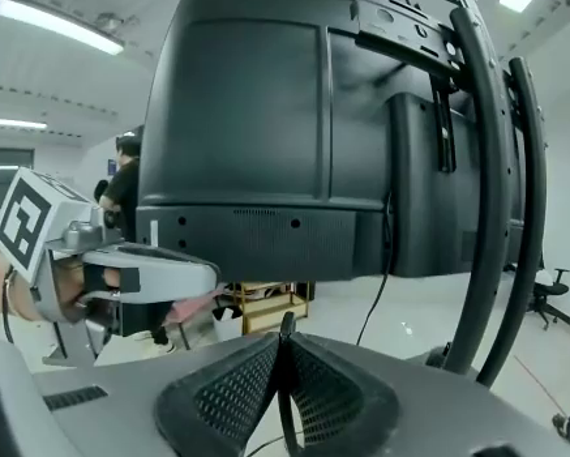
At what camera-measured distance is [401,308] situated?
6.458ft

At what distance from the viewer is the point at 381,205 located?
0.30 m

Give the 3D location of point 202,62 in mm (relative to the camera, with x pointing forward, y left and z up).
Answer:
(253, 132, 270)

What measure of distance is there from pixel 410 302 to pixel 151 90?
2771 millimetres

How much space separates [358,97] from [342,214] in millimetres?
204

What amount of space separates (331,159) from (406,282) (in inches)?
95.09

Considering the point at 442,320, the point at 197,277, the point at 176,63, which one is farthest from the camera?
the point at 442,320

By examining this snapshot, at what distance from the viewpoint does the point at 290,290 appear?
2145 mm

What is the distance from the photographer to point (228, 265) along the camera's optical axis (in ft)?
0.83

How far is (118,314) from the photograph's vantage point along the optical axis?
137mm

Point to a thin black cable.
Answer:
(283, 402)

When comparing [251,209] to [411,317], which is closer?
[251,209]

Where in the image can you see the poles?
(481, 222)

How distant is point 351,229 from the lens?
26.6 cm

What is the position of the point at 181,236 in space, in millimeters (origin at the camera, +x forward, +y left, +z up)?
(247, 138, -11)

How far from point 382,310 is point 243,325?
4.978 feet

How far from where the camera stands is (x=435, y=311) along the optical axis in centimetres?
183.2

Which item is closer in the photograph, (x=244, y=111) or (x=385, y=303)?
(x=244, y=111)

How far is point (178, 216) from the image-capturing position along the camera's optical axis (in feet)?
0.82
